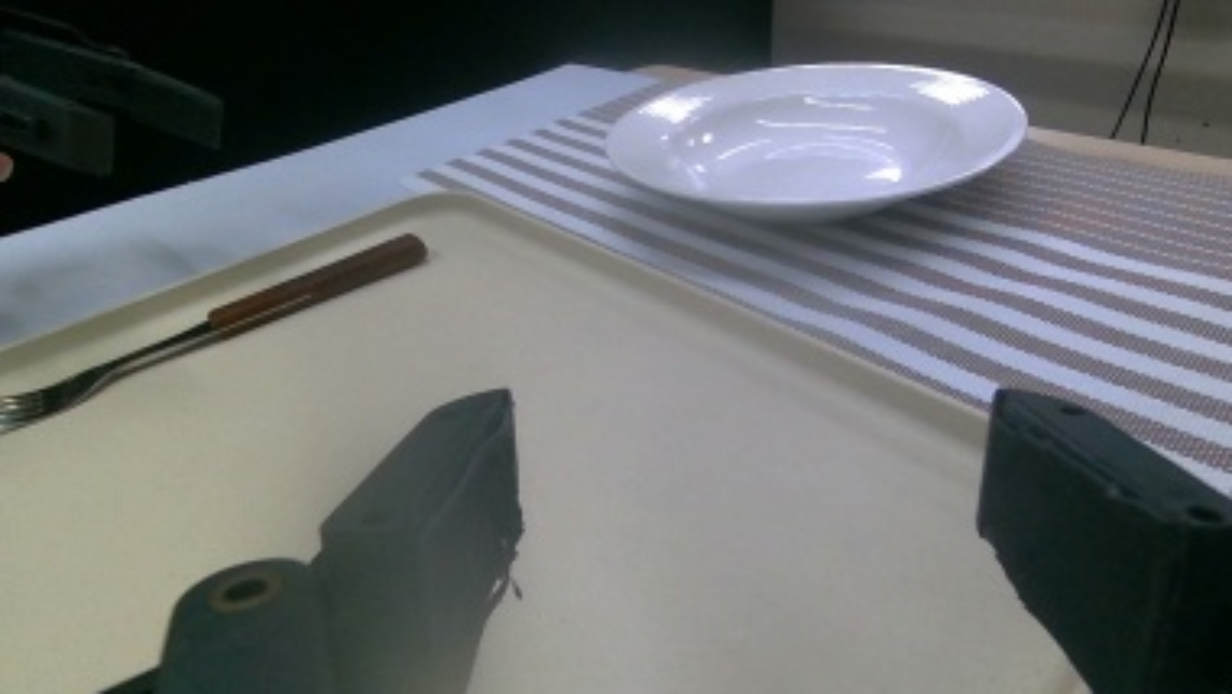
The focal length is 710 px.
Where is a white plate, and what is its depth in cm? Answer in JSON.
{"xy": [808, 141], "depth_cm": 41.6}
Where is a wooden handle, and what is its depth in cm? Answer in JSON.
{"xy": [397, 251], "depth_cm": 33.7}
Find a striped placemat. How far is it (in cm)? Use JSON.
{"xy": [1103, 283], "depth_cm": 28.1}
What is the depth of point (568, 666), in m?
0.17
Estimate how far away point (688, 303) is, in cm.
28.1
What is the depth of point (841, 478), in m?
0.21
